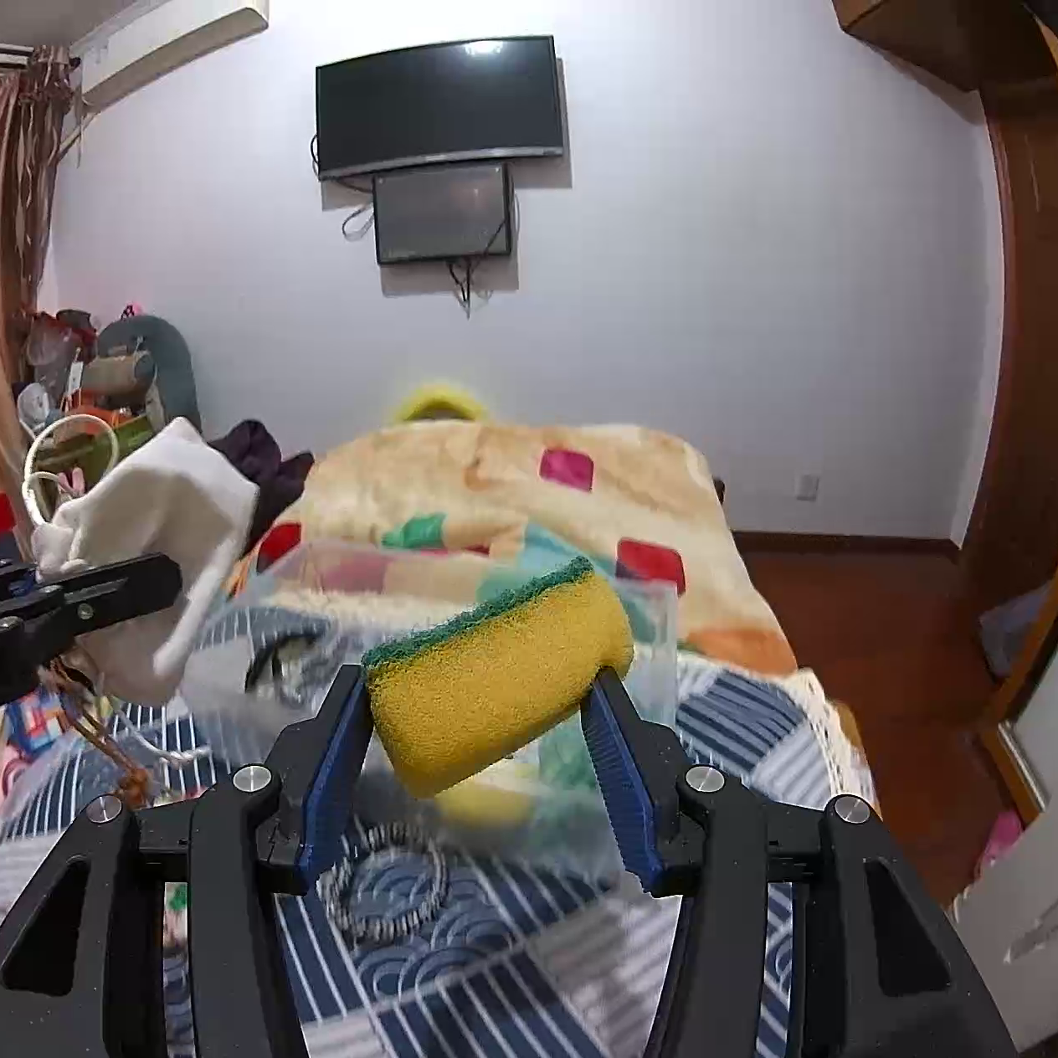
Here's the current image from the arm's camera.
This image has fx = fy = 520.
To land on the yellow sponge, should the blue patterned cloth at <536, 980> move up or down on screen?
up
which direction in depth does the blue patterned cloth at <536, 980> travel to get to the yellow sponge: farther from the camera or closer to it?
closer
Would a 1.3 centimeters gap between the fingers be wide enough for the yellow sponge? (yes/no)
no
